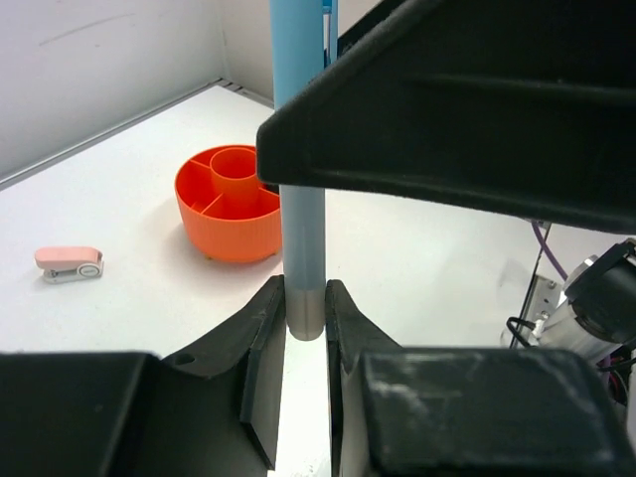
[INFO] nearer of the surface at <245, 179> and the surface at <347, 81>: the surface at <347, 81>
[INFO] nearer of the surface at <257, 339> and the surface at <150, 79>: the surface at <257, 339>
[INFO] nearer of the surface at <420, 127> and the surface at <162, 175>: the surface at <420, 127>
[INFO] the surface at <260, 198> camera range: 47 cm
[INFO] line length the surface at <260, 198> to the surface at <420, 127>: 41 cm
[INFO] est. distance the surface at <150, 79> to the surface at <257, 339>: 81 cm
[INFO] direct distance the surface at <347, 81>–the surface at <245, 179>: 38 cm
